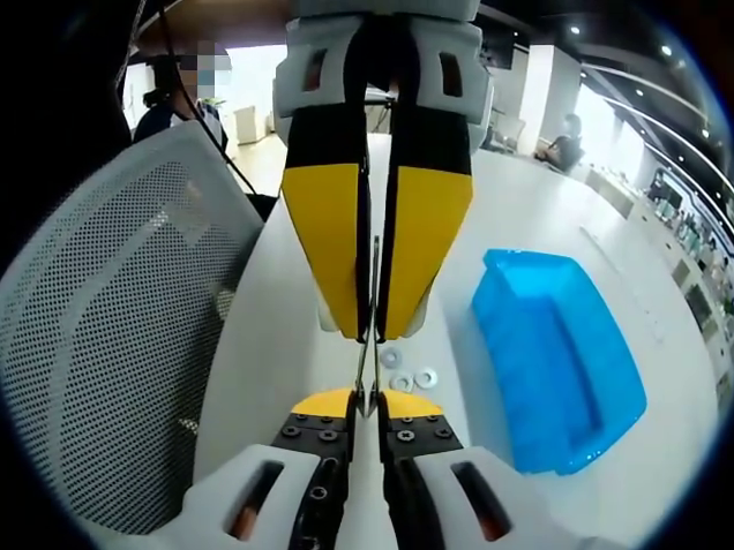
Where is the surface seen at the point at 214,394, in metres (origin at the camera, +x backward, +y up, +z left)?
(-0.128, -0.081, 0.105)

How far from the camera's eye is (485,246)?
265mm

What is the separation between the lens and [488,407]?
13.4 cm

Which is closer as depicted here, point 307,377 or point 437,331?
point 307,377

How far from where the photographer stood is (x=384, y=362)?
0.522ft

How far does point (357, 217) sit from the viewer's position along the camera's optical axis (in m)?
0.059

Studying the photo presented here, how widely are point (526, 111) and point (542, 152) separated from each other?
1800mm

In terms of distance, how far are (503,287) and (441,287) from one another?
70mm

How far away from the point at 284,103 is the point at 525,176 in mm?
687

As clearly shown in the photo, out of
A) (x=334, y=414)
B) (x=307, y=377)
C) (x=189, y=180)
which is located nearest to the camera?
(x=334, y=414)

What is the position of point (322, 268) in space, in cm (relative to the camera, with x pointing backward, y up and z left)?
(-6.1, 0.2, 1.1)

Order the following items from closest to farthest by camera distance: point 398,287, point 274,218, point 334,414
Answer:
point 398,287 < point 334,414 < point 274,218

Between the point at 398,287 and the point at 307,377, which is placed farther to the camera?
the point at 307,377

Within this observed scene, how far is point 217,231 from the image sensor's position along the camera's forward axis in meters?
0.213

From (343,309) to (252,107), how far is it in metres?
4.125

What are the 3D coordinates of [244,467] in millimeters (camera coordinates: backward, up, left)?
(-46, -53, 35)

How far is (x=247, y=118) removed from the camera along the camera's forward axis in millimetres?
2867

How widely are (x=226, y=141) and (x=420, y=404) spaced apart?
94.9 cm

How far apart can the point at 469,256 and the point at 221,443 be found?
27.8 cm

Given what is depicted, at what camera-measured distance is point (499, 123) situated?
8.147 feet

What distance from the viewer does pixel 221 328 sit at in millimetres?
199

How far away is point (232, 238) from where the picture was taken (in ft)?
0.764

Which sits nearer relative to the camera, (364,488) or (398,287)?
(398,287)
